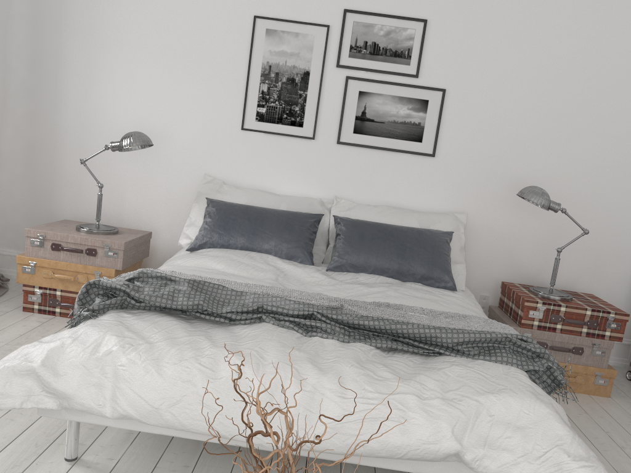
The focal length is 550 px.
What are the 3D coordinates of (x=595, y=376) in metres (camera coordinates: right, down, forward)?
(1.76, 0.88, 3.44)

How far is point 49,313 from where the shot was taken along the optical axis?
3.56 metres

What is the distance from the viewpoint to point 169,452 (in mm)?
2202

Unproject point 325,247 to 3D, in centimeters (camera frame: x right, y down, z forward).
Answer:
(7, 7, 377)

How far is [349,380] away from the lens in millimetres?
1923

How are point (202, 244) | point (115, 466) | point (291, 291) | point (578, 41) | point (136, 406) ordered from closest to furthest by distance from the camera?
point (136, 406) < point (115, 466) < point (291, 291) < point (202, 244) < point (578, 41)

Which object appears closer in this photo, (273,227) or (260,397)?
(260,397)

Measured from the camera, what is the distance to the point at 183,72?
3.99 meters

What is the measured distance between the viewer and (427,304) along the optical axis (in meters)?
2.87

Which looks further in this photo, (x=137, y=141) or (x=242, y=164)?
(x=242, y=164)

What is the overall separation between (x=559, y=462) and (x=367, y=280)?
1733 mm

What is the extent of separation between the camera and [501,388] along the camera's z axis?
1.97m

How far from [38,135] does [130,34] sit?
40.9 inches

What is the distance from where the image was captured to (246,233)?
3.47m

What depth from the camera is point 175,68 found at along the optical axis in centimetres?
399

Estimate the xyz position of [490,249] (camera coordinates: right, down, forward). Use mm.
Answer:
(1301, 94, 4069)

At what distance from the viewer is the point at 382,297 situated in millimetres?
2880

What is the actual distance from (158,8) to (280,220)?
182cm

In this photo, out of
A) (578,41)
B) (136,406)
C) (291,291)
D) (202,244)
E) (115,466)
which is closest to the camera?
(136,406)

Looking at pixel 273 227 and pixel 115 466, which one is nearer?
pixel 115 466

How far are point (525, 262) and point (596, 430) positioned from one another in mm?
1406

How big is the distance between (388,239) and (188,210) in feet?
5.17

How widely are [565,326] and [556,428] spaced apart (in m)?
1.72
